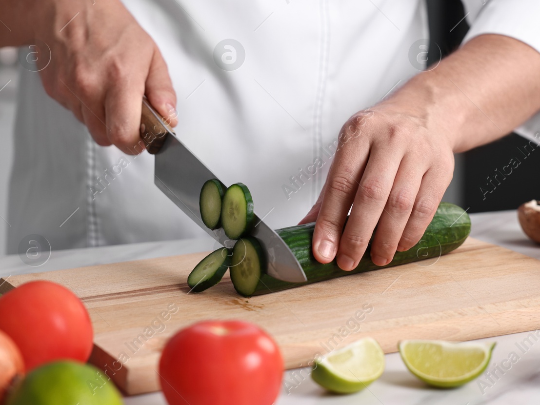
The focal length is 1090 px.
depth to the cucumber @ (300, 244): 73.0 cm.
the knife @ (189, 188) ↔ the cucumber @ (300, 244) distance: 9.7 cm.
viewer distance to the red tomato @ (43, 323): 56.8 cm.
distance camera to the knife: 77.2 cm.
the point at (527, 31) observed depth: 88.2 cm.
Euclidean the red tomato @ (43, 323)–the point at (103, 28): 27.6 cm.
